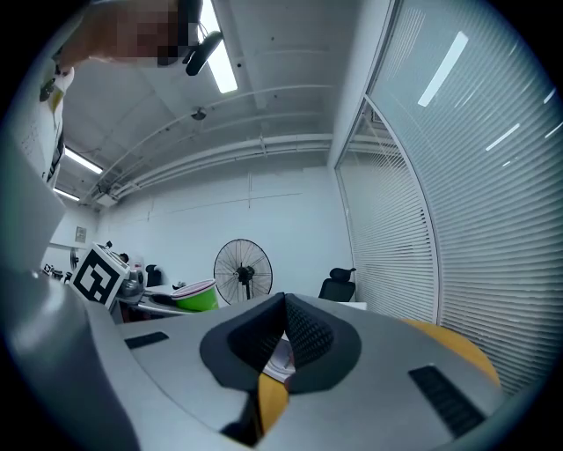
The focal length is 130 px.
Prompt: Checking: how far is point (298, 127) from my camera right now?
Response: 244.8 centimeters.

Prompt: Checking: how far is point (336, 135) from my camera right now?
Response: 174.6 centimeters.

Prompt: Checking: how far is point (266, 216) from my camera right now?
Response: 225.2 centimeters.

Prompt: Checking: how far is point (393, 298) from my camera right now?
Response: 82.7 centimeters.

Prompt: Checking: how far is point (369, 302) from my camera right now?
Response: 119.4 centimeters.

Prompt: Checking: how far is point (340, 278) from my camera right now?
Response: 142.2 centimeters.

